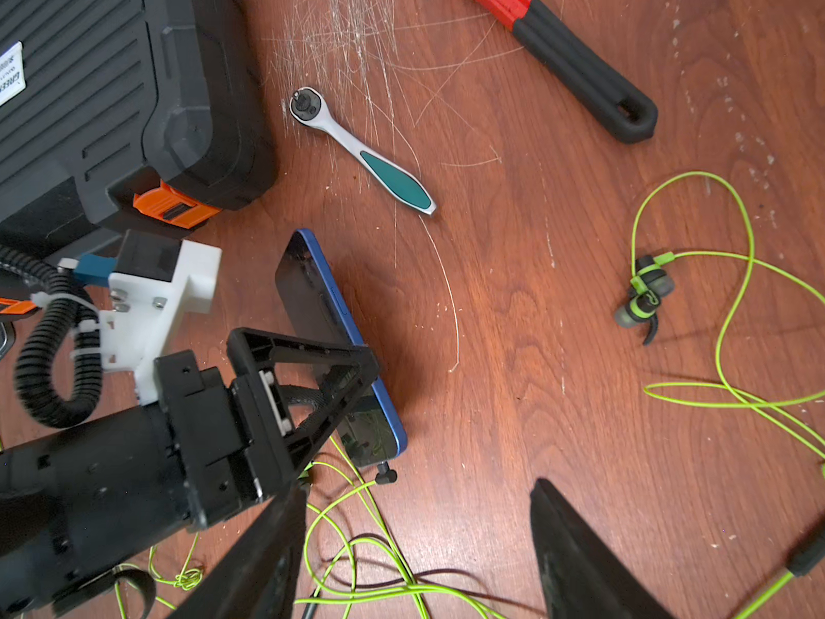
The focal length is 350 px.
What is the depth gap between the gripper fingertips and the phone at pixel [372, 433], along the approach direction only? Approximately 9.8 centimetres.
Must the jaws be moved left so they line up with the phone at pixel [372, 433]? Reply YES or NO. YES.
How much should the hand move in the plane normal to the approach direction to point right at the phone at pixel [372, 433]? 3.1 centimetres to the left; 7.6 centimetres down.
